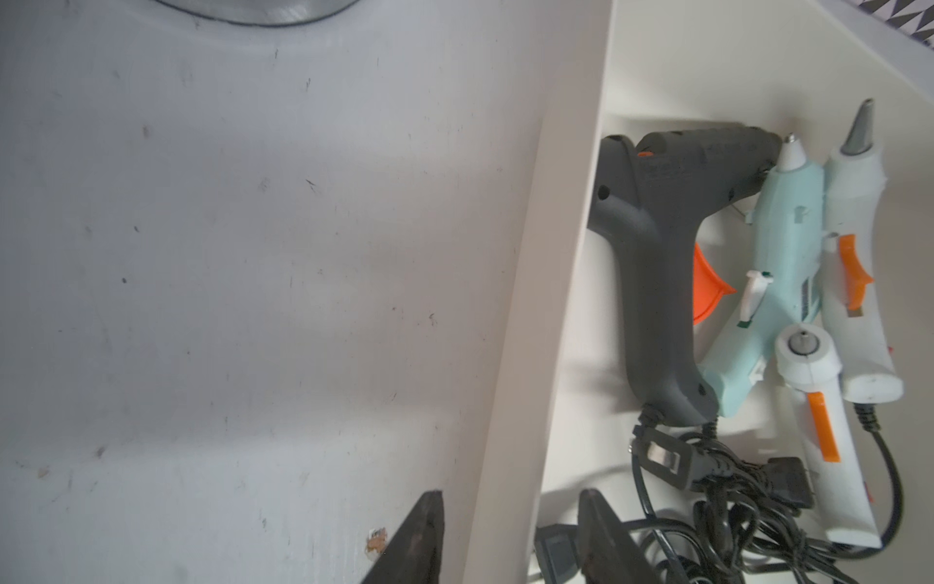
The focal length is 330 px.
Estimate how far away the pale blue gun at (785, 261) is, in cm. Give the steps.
True size ≈ 13.9 cm
Edge pixels: (731, 415), (819, 165)
Apparent size = √((819 − 731)² + (415 − 165)²) = 265 px
Depth = focal length × true size / apparent size = 330 × 13.9 / 265 = 17.3 cm
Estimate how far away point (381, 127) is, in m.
0.16
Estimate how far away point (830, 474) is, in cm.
17.0
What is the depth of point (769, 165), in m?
0.19
